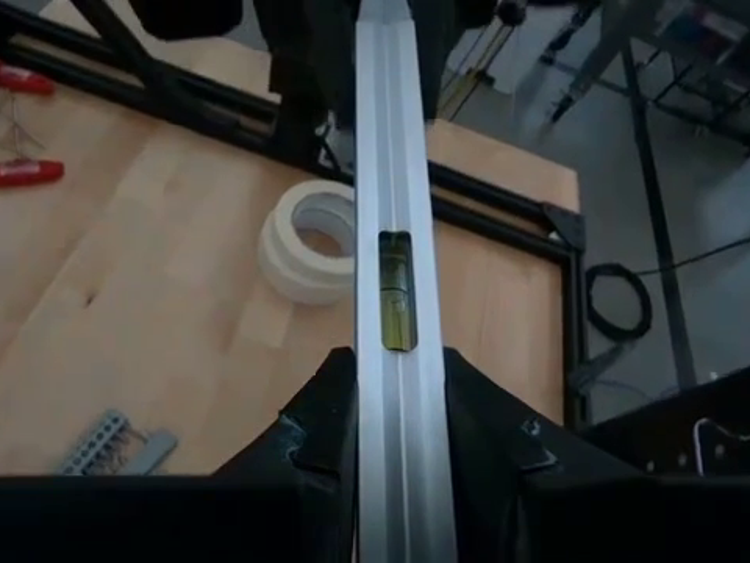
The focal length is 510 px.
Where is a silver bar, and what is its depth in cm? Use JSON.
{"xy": [405, 471], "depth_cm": 8.2}
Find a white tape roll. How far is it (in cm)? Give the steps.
Pixel: (311, 276)
Endpoints: (307, 182), (307, 302)
Size in the image = 302 - 182 = 120 px
Actual size ~ 12.1 cm
Distance from the camera = focal length * actual size / size in the image = 510 * 12.1 / 120 = 51.4 cm
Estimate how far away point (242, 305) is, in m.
0.496
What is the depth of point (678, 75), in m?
2.373
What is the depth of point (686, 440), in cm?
39.0
